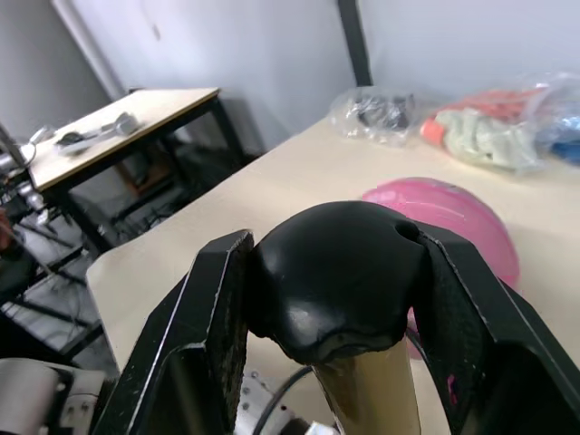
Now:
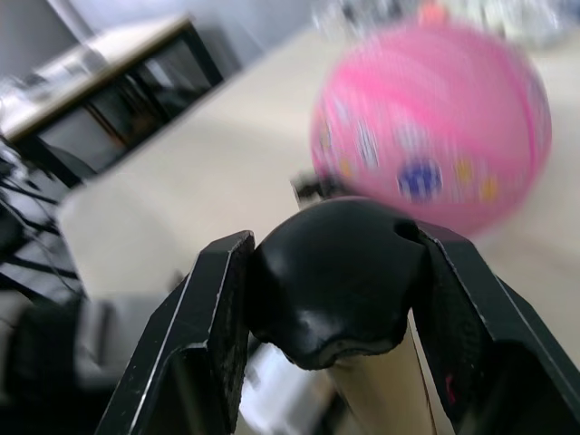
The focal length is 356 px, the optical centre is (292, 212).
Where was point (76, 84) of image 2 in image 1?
[109, 144]
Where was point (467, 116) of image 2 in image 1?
hidden
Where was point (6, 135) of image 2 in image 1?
[38, 184]
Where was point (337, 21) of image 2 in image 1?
[352, 122]
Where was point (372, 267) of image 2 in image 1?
on the gripper
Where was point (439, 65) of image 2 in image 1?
[432, 218]
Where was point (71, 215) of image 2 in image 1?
[100, 273]
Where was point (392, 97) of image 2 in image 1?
hidden
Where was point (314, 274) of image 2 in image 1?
on the gripper
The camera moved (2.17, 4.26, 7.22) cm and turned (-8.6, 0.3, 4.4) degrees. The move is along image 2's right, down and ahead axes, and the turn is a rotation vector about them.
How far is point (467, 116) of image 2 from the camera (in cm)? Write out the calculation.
Same point in image 1: hidden, so can't triangulate
Depth ≈ 21.0 cm
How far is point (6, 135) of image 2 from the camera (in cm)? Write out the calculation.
Same point in image 1: (38, 184)
Lens distortion: too large to triangulate
Depth ≈ 113.1 cm
